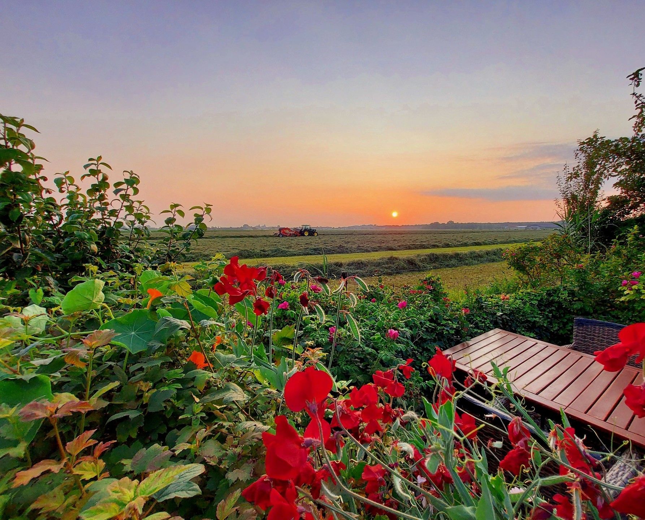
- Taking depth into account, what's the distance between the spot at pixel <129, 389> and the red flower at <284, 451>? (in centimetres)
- 17.8 cm
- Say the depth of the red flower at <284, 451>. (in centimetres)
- 27.9 cm
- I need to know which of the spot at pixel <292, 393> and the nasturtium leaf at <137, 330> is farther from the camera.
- The nasturtium leaf at <137, 330>
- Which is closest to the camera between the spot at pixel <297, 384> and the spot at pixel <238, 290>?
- The spot at pixel <297, 384>
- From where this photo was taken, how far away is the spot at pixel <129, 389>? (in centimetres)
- 35.0 cm
